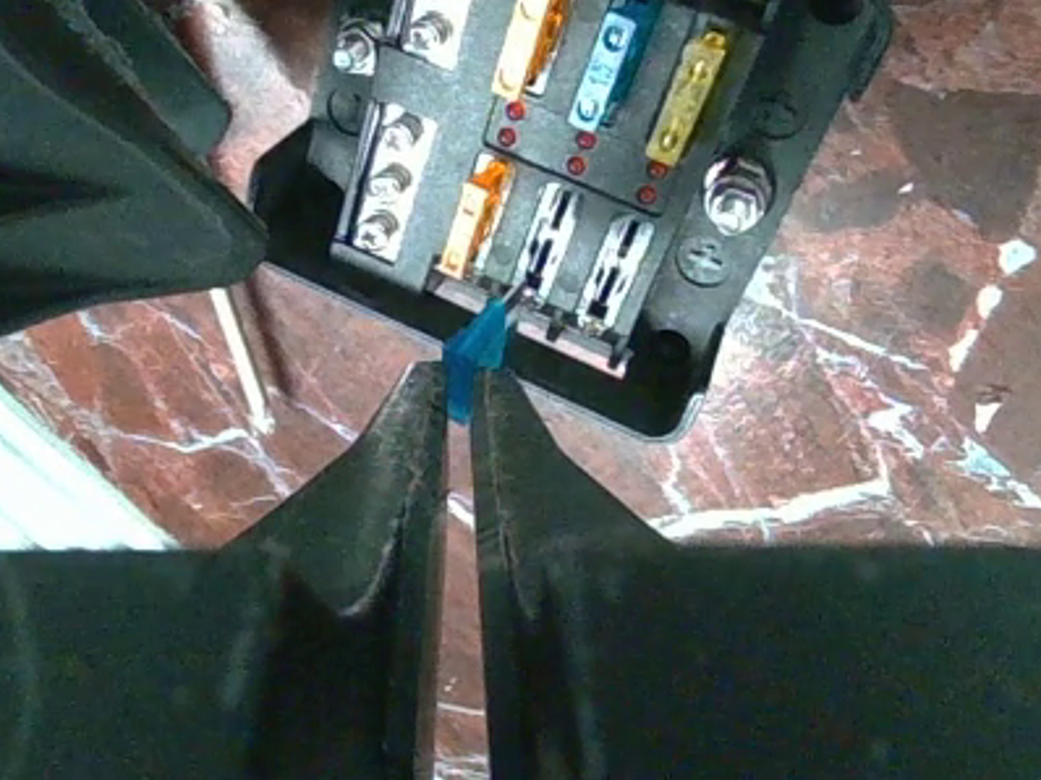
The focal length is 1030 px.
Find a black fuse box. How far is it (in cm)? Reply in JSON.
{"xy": [587, 77], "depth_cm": 15.2}
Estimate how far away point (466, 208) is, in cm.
16.9
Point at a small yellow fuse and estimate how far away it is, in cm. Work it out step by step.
Pixel: (704, 56)
Endpoints: (662, 163), (713, 32)
Span in pixels = sqrt((713 - 662)^2 + (163 - 32)^2) = 141 px
True span: about 2.0 cm
Depth = focal length * true span / span in pixels = 1030 * 2.0 / 141 = 14.6 cm
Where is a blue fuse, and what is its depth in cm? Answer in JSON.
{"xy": [629, 24], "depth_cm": 14.6}
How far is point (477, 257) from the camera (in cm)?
18.2
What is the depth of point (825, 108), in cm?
16.2
